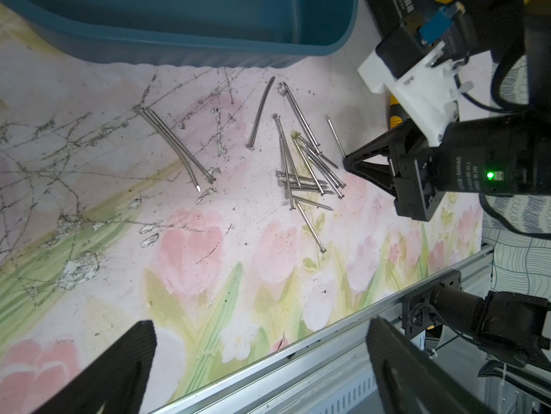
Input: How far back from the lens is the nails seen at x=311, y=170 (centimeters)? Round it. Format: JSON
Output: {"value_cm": 27}
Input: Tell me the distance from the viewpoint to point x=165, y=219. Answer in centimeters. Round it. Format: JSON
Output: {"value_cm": 19}
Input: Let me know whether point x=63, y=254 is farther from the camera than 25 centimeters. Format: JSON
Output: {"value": false}
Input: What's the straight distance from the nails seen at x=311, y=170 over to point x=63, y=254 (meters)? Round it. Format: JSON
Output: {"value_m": 0.23}
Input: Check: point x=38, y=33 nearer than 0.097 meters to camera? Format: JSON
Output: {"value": false}
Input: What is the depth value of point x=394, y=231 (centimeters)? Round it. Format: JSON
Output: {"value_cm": 38}
